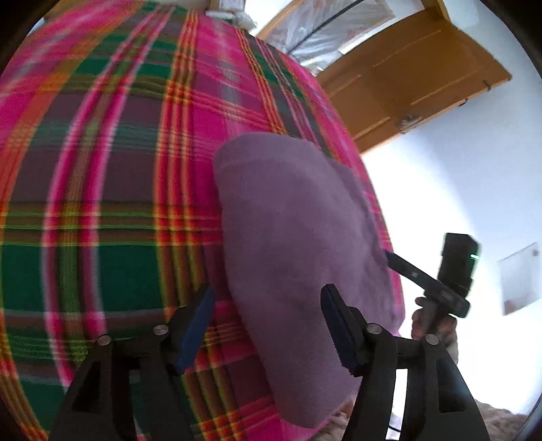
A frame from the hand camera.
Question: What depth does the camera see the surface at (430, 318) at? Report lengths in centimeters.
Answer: It's about 22.0 cm away.

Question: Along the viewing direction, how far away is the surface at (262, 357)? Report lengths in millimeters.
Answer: Approximately 112 mm.

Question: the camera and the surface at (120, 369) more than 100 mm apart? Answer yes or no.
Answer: No.

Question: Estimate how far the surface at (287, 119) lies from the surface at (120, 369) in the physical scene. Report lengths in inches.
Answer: ~12.6 in

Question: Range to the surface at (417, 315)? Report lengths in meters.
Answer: Maybe 0.250 m.

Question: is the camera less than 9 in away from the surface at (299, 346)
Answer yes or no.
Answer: Yes.

